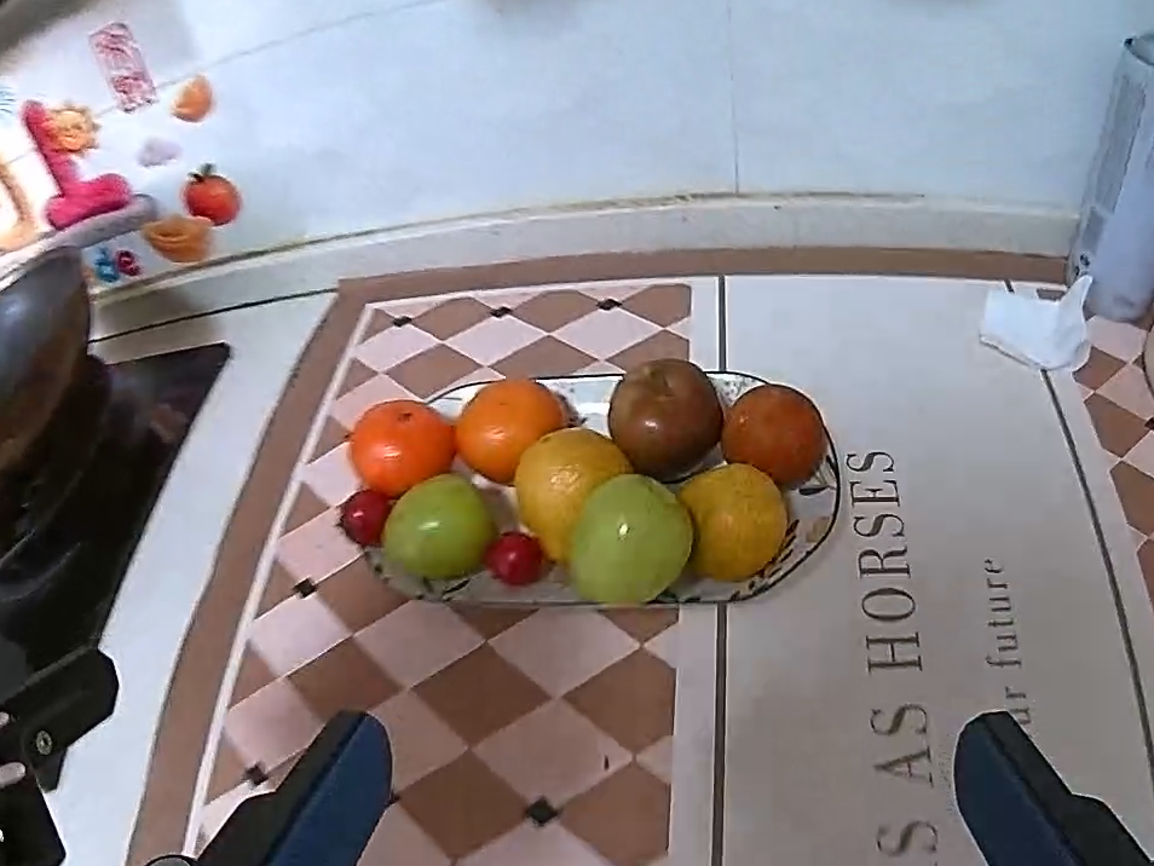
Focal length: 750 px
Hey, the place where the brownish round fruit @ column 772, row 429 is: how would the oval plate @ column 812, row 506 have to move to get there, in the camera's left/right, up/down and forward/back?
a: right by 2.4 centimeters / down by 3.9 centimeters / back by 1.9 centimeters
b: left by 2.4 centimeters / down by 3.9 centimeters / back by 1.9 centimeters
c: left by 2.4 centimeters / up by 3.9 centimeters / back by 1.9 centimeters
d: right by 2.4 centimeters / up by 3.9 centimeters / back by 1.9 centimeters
c
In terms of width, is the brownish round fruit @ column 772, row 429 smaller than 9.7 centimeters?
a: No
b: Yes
b
